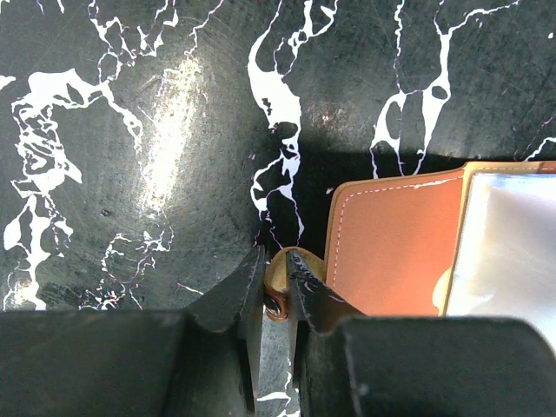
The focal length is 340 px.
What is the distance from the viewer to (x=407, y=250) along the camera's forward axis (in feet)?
0.440

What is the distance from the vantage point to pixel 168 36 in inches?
4.72

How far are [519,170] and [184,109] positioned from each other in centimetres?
14.1

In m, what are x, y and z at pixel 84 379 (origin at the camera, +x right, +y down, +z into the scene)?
(-0.017, 0.015, 0.029)

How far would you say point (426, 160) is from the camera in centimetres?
14.1

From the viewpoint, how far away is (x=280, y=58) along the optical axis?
0.124 m

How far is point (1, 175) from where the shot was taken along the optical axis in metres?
0.136

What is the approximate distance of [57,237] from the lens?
14.7 centimetres

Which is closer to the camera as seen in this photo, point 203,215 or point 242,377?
point 242,377

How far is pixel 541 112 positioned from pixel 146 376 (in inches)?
6.60

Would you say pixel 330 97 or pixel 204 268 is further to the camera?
pixel 204 268

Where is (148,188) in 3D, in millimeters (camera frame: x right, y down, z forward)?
(-54, -9, 141)

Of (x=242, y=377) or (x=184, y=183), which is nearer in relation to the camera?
(x=242, y=377)

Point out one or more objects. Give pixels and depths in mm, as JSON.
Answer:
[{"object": "brown card holder", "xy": [391, 243], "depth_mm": 129}]

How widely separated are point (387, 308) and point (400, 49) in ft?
0.335

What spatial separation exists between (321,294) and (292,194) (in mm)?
60

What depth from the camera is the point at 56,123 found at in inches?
5.09

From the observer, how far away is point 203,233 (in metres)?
0.149
